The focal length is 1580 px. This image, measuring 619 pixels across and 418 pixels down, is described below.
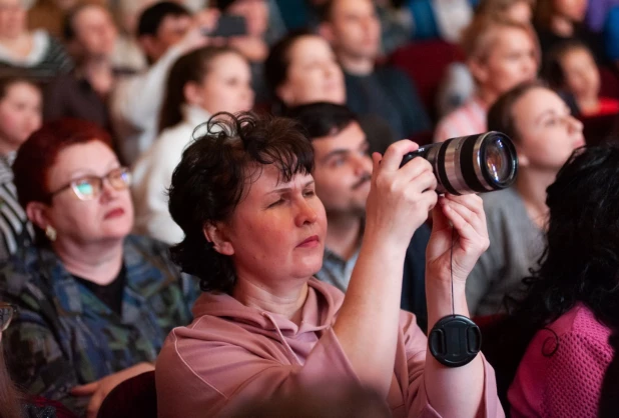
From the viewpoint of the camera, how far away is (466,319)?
2.27 metres

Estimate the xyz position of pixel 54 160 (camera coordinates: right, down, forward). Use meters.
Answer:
(-0.58, -0.11, 3.58)

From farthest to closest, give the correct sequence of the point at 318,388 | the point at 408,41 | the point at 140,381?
1. the point at 408,41
2. the point at 140,381
3. the point at 318,388

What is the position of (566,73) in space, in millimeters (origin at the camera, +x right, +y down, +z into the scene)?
(1087, -574, 6668)

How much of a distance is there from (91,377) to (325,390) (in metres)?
1.90

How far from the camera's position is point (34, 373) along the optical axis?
10.4ft

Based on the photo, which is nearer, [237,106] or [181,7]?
[237,106]

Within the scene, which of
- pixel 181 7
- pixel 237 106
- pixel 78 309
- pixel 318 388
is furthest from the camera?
pixel 181 7

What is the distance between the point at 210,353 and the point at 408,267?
140cm

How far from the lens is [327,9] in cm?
711

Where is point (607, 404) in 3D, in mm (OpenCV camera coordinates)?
(442, 291, 2340)

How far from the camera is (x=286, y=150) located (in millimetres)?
2411

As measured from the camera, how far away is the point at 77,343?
10.9ft

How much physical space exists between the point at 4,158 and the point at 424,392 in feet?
8.90

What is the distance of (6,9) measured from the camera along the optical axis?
634 cm

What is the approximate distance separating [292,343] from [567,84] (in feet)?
14.6

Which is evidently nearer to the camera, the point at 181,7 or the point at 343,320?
the point at 343,320

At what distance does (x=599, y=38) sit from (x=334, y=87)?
2964 millimetres

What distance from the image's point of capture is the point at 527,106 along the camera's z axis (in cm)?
442

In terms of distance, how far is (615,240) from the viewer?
2587mm

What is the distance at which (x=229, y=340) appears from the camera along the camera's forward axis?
2.30m

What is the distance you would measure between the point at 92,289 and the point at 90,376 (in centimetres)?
29

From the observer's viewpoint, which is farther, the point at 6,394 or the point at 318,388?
the point at 6,394
